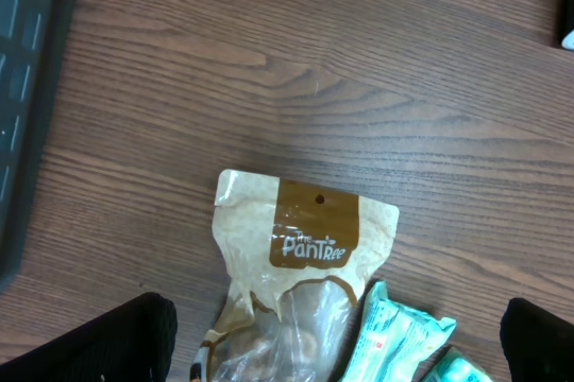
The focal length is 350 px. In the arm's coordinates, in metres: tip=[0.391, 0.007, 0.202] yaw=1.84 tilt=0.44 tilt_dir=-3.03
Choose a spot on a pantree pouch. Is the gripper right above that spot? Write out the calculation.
Pantree pouch: pixel (304, 235)
Going straight down, the gripper lands at: (316, 233)
Gap right in the image ≈ -0.009 m
Gap up in the image ≈ -0.001 m
Image right, in the arm's axes = (cos(yaw), sin(yaw)) = (cos(1.84), sin(1.84)) = (-0.266, 0.964)
Image up, in the arm's axes = (-sin(yaw), cos(yaw)) = (-0.964, -0.266)
Move = gap right × image right + gap up × image up = -0.009 × (-0.266, 0.964) + (-0.001) × (-0.964, -0.266) = (0.003, -0.008) m
Target = tip + move = (0.391, 0.007) + (0.003, -0.008) = (0.394, -0.001) m
Length of the move = √(0.003² + (-0.008)²) = 0.009 m
Lined up (within 0.02 m)? 0.009 < 0.02, so yes
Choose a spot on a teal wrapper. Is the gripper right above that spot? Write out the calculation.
Teal wrapper: pixel (457, 366)
Going straight down, the gripper lands at: (316, 233)
Gap right in the image ≈ 0.122 m
Gap up in the image ≈ -0.118 m
Image right, in the arm's axes = (cos(yaw), sin(yaw)) = (cos(1.84), sin(1.84)) = (-0.266, 0.964)
Image up, in the arm's axes = (-sin(yaw), cos(yaw)) = (-0.964, -0.266)
Move = gap right × image right + gap up × image up = 0.122 × (-0.266, 0.964) + (-0.118) × (-0.964, -0.266) = (0.081, 0.149) m
Target = tip + move = (0.391, 0.007) + (0.081, 0.149) = (0.472, 0.156) m
Length of the move = √(0.081² + 0.149²) = 0.170 m
Lined up (within 0.02 m)? 0.170 ≥ 0.02, so no
